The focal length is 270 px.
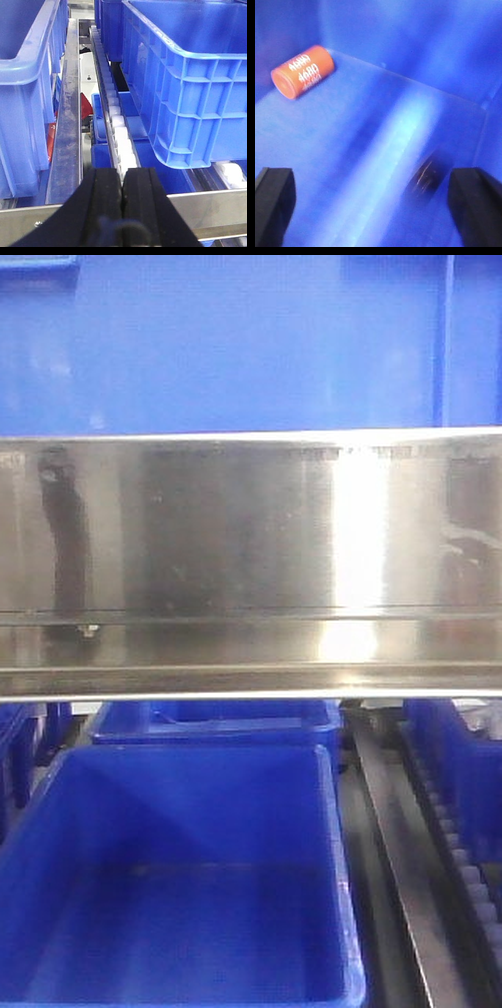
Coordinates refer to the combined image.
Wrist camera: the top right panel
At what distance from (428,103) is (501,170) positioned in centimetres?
17.4

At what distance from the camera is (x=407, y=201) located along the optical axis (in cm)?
31.0

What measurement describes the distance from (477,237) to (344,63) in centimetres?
38.9

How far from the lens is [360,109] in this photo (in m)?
0.389

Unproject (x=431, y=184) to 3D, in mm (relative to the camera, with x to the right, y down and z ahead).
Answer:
(62, 71, 318)

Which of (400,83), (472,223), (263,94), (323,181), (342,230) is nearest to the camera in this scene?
(472,223)

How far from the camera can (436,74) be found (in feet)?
1.318

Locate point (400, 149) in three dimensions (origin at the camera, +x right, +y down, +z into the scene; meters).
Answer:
(0.030, 0.035, 0.352)

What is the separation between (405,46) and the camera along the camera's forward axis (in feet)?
1.305

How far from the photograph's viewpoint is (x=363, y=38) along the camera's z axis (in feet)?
1.348

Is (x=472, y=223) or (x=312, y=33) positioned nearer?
(x=472, y=223)

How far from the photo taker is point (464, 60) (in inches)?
14.49

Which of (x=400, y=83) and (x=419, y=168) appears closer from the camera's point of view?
(x=419, y=168)

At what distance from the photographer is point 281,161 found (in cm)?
31.6

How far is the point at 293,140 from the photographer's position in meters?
0.351

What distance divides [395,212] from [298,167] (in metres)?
0.124

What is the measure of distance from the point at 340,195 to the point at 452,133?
17.7 centimetres

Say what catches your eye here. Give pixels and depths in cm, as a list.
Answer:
- blue bin (377,42): 41.0 cm
- orange cylinder (301,71): 38.4 cm
